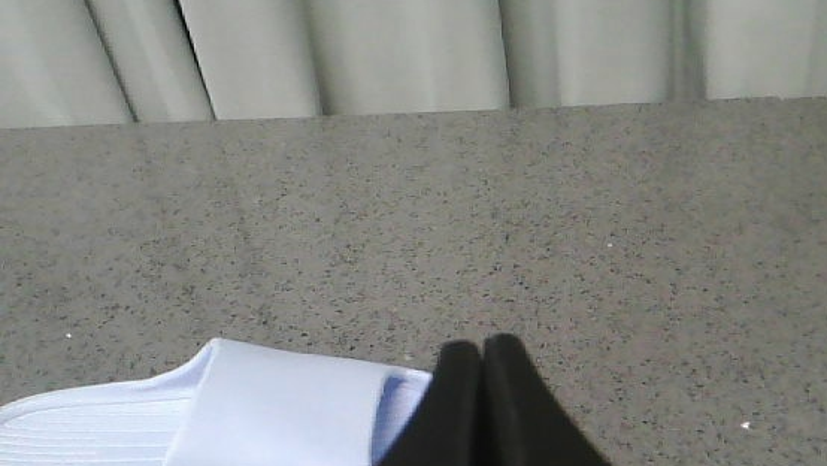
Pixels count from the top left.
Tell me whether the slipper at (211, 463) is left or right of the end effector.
left
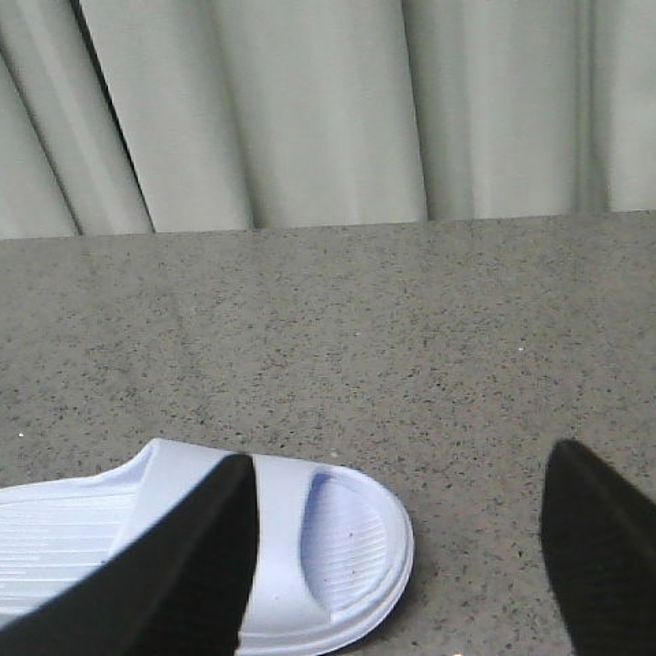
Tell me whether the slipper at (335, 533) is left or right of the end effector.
left
